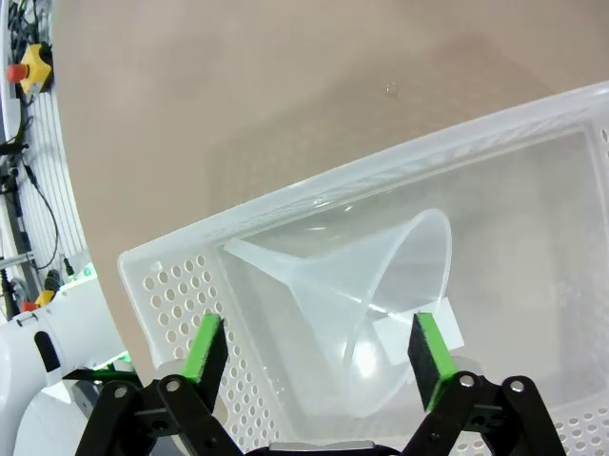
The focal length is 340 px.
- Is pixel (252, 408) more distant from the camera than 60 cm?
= No.
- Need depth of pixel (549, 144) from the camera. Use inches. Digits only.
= 5.9
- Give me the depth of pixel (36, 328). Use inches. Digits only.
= 14.1
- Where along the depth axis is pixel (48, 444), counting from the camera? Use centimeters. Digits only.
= 129.0
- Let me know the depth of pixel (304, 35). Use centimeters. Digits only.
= 18.8
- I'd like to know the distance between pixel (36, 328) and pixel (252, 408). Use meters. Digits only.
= 0.349
